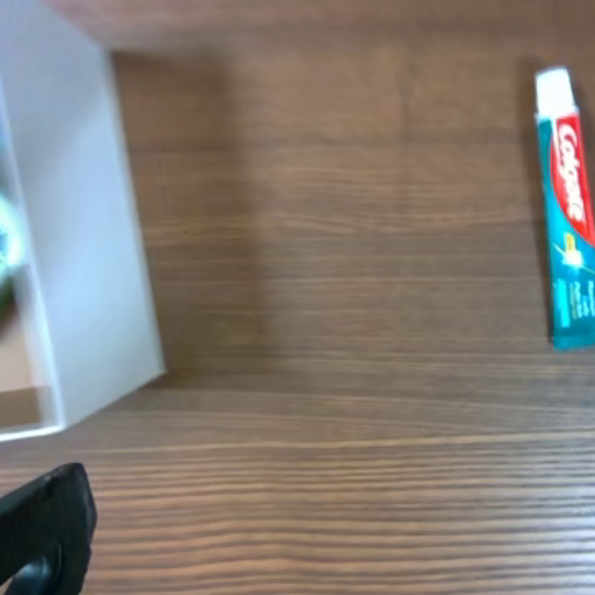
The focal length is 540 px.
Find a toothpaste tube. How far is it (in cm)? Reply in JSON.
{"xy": [584, 314], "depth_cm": 28.9}
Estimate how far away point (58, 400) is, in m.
0.209
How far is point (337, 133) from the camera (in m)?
0.294
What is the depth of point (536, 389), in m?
0.304
